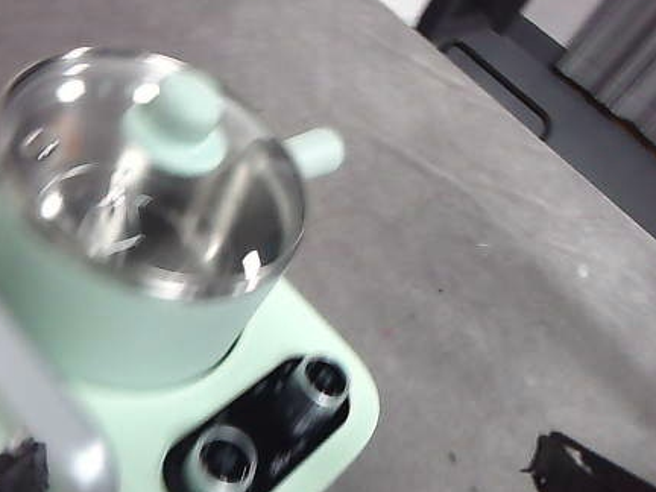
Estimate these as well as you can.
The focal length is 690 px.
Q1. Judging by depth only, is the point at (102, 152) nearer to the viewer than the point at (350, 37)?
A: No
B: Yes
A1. B

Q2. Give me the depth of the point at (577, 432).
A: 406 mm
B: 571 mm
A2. B

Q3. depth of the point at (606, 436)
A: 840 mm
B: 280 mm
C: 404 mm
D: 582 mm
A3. D

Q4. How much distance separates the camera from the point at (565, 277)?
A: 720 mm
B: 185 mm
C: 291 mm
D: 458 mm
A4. A

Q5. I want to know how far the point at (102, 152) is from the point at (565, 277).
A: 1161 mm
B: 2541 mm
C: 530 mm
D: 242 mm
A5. C

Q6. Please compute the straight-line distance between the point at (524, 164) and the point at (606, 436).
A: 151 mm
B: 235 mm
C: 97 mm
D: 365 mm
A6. D

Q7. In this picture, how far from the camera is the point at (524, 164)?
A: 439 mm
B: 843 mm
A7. B

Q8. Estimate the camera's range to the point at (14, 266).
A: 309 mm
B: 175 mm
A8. A

